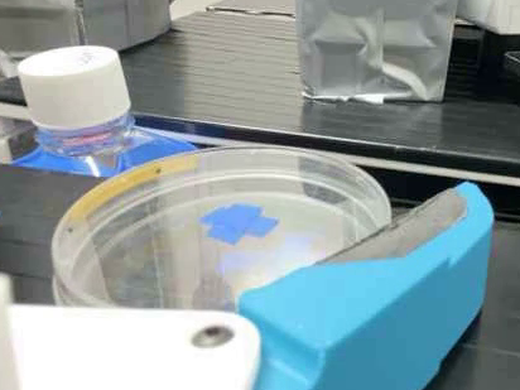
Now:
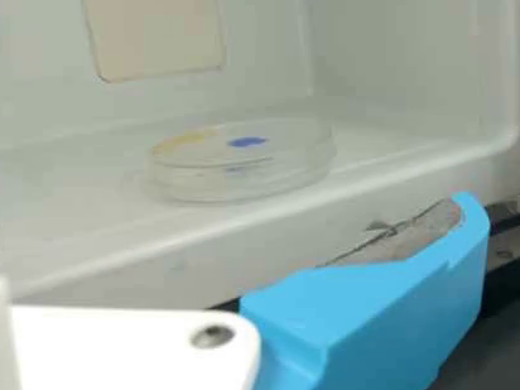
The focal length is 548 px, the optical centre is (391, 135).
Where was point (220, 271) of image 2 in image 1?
out of view
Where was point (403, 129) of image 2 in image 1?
out of view
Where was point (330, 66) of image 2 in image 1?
out of view
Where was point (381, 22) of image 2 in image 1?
out of view
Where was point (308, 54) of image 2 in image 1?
out of view
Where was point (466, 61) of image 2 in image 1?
out of view
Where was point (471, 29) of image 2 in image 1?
out of view
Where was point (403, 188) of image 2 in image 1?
out of view
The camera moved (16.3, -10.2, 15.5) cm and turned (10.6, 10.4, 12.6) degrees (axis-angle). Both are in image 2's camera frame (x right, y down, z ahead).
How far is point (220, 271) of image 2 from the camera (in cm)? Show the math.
Same point in image 1: out of view, so can't triangulate
Estimated depth ≈ 24.0 cm
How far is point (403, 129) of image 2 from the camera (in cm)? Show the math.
Same point in image 1: out of view, so can't triangulate
Estimated depth ≈ 41.5 cm
